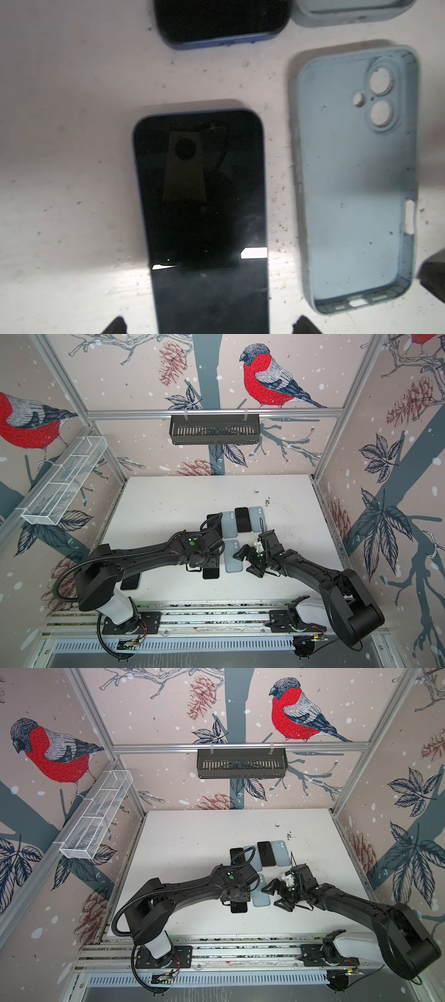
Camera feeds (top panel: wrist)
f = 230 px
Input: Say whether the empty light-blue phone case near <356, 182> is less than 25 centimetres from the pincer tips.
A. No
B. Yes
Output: B
